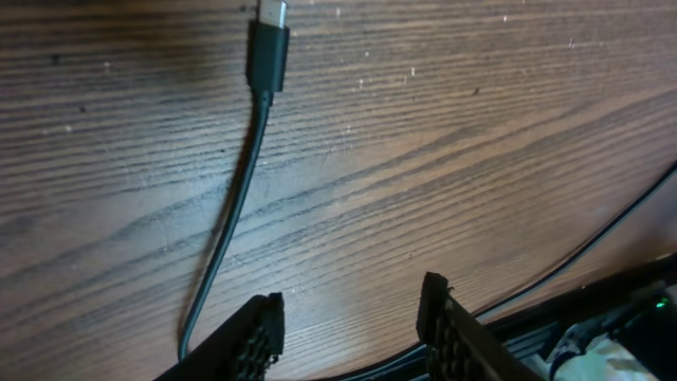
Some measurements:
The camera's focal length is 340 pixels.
> Compare the depth of the surface at [516, 37] and the surface at [648, 256]; which is closer to the camera?
the surface at [516, 37]
> Would you say the surface at [401, 250] or the surface at [593, 306] is farther from the camera?
the surface at [593, 306]
> How far back from the lens is the surface at [329, 145], in centimetres?
14.1 cm
> How far would I have to move to get from the surface at [401, 250] to the surface at [91, 218] in a straight line, in centimetres?
14.8 cm
> What depth would a depth sensor at the camera report for the surface at [275, 192], in centimetres?
14.6 cm
> Quick sanity check: the surface at [91, 218] more than 20 cm out from the camera? Return a boolean.
false
